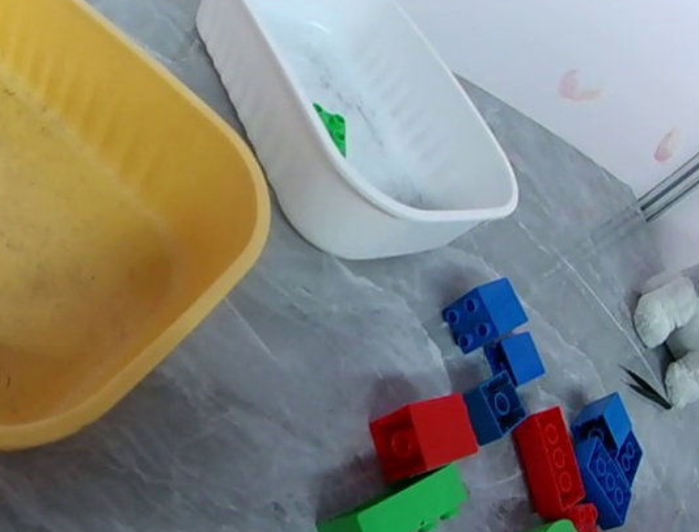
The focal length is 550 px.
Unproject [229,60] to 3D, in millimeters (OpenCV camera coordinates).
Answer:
(-69, -125, 311)

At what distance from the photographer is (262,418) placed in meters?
0.234

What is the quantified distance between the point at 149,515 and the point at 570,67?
0.596m

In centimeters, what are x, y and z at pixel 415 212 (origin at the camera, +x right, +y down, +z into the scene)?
(3.2, -2.5, 26.1)

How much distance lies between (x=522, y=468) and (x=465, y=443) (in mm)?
92

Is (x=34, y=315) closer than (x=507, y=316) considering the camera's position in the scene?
Yes

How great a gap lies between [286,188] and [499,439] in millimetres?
194

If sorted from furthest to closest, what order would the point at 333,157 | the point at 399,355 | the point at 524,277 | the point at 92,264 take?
1. the point at 524,277
2. the point at 399,355
3. the point at 333,157
4. the point at 92,264

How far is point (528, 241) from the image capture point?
1.497ft

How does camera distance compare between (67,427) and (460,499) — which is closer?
(67,427)

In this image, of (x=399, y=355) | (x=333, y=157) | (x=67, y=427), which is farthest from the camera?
(x=399, y=355)

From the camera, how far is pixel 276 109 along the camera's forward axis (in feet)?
0.911

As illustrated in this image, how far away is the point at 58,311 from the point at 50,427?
9.0cm

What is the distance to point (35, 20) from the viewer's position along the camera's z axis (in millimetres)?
219

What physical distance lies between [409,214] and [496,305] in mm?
101

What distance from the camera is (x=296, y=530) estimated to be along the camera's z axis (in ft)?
0.707

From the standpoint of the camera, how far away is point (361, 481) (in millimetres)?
247

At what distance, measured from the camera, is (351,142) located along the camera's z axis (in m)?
0.373

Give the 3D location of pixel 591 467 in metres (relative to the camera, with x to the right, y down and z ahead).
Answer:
(0.172, 0.132, 0.333)

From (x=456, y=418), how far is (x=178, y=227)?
0.160 m

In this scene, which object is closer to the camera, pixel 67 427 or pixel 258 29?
pixel 67 427

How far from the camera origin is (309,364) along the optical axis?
0.263 meters

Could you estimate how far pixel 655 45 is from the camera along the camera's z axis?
0.530 meters
